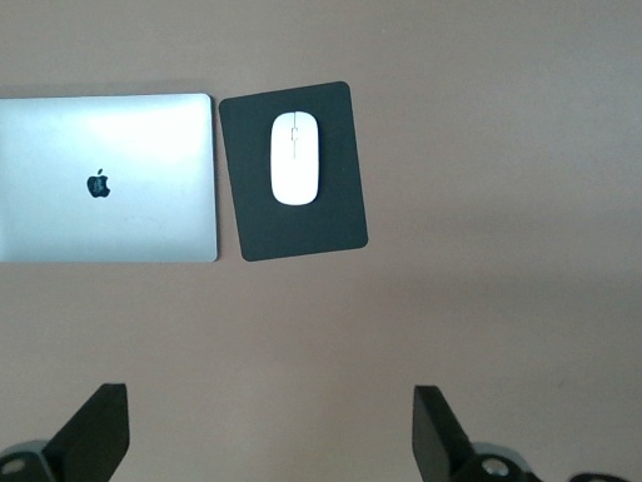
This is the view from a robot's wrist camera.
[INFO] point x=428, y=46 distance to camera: 58.1 cm
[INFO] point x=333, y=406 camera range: 66.3 cm
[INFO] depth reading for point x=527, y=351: 64.7 cm
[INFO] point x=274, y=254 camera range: 62.8 cm
